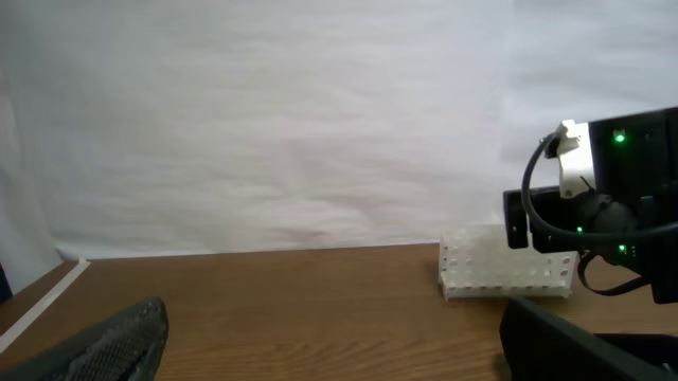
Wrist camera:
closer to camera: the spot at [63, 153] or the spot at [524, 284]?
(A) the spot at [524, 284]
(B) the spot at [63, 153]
(A) the spot at [524, 284]

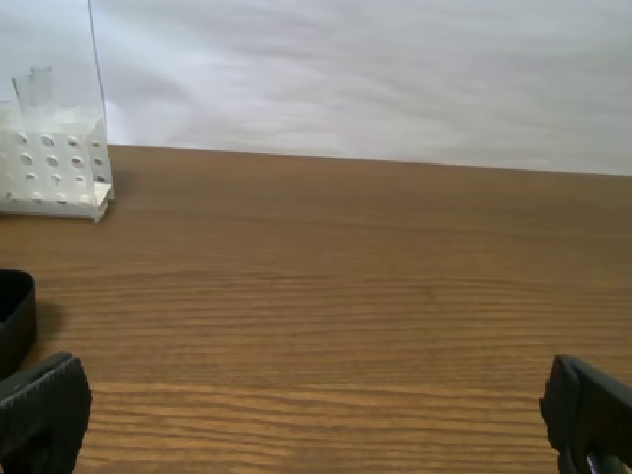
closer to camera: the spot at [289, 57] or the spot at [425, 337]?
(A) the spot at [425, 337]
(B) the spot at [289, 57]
(A) the spot at [425, 337]

